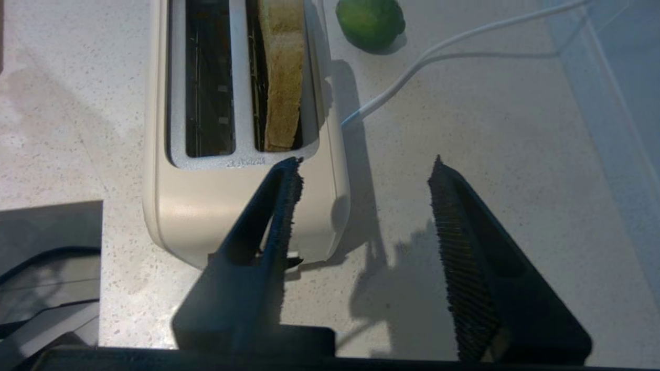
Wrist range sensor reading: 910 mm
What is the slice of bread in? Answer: The slice of bread is in a slot of the toaster.
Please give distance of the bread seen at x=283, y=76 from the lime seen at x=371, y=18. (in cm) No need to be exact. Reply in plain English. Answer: Straight-line distance, the bread seen at x=283, y=76 to the lime seen at x=371, y=18: 28 cm.
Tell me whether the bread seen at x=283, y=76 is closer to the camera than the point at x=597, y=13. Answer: yes
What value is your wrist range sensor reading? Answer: 910 mm
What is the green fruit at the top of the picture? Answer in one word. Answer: Lime
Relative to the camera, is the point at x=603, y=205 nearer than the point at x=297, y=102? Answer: no
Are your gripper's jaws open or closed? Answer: Your gripper's jaws are open.
